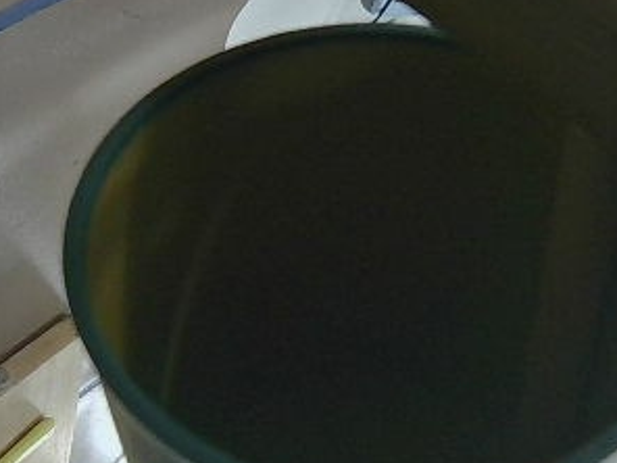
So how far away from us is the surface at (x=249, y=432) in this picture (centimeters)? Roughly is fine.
18
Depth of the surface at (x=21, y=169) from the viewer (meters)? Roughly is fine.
0.47
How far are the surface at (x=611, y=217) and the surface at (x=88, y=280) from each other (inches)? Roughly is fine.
3
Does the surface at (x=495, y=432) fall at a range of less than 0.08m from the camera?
No
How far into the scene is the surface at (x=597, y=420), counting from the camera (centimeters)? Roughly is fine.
14
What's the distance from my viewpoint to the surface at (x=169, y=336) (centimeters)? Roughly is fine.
16
